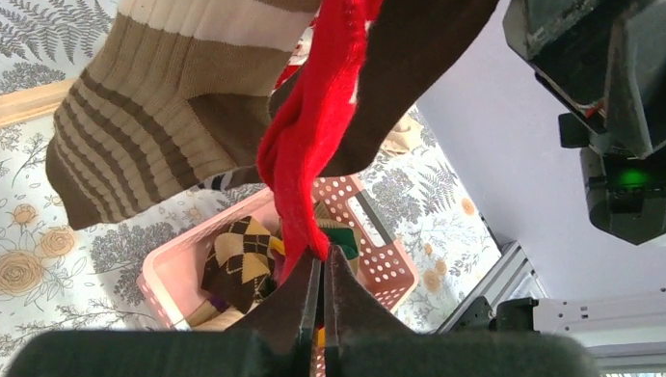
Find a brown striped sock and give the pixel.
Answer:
(160, 94)

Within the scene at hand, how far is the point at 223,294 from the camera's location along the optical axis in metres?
0.437

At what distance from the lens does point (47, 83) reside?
448mm

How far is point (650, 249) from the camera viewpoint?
74.5cm

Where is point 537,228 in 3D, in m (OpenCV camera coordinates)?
(0.428, 0.083, 0.867)

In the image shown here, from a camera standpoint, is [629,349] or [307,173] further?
[629,349]

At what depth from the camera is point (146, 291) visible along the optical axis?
1.347ft

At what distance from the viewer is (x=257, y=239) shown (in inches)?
18.85

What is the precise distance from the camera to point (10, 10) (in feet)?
1.490

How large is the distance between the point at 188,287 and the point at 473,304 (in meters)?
0.501

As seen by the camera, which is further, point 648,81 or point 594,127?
point 594,127

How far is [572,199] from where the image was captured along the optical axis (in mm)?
803

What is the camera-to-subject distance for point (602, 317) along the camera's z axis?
0.499 m

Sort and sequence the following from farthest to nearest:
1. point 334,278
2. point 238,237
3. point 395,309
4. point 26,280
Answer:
point 395,309 > point 238,237 > point 26,280 > point 334,278

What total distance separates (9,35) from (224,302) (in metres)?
0.371

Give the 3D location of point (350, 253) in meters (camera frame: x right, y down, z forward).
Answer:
(0.021, 0.081, 0.520)

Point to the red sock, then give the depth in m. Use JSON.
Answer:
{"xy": [314, 124], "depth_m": 0.116}

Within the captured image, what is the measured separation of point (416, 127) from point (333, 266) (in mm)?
745

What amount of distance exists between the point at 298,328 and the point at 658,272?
2.993 feet
